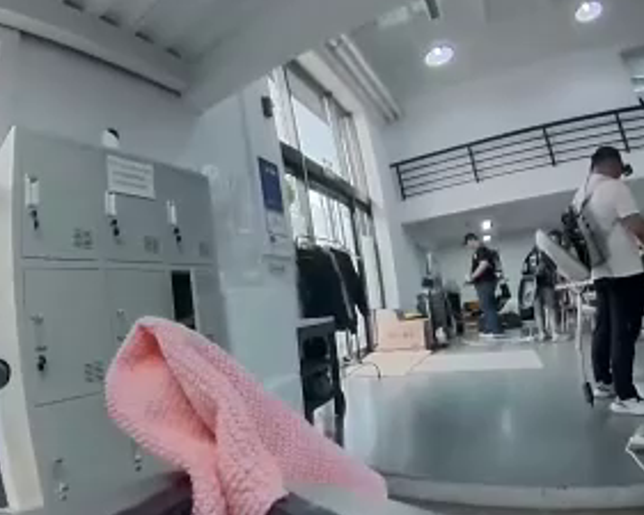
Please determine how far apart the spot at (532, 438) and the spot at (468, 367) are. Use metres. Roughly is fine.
1.9 m.
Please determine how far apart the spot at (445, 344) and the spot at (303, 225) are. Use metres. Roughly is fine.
2.9 m.
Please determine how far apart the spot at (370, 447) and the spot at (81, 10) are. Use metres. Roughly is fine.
2.9 m.
